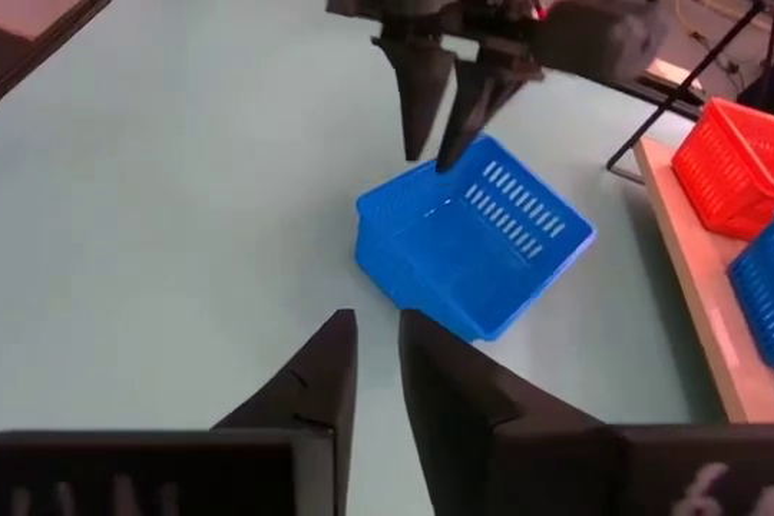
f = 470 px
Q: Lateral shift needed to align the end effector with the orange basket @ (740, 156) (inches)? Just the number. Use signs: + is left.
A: -11.7
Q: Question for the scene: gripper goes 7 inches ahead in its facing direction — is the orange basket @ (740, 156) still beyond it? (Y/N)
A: Y
